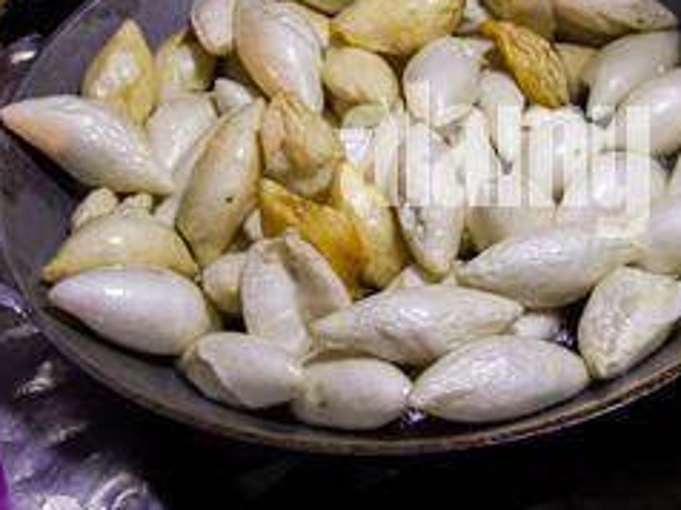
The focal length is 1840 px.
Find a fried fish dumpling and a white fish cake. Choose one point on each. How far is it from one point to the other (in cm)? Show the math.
Fried fish dumpling: pixel (499, 379), depth ≈ 101.4 cm
White fish cake: pixel (416, 322), depth ≈ 104.2 cm
Offset across the image ≈ 5.5 cm
Depth offset = 104.2 - 101.4 = 2.8 cm
Total distance = sqrt(offset across the image^2 + depth offset^2) = sqrt(5.5^2 + 2.8^2) = 6.2 cm
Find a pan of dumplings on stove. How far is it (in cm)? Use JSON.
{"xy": [407, 170], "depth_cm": 111.2}
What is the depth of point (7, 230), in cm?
110.6
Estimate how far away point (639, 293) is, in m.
1.058
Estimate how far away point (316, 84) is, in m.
1.196
